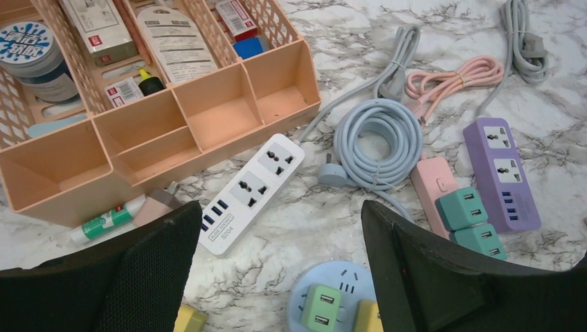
In image coordinates where x increases rightward, what sign, negative or positive, does the horizontal displacement from the purple power strip to the green plug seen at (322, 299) have? Return JSON. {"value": "negative"}
Would shifting the green plug to the right, in the camera's view, reduce its clearance from the purple power strip? Return JSON. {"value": "yes"}
From the camera's view, if the gripper moved a little rightward, would the space between it and the round blue socket hub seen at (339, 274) get smaller or larger? Return JSON. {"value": "smaller"}
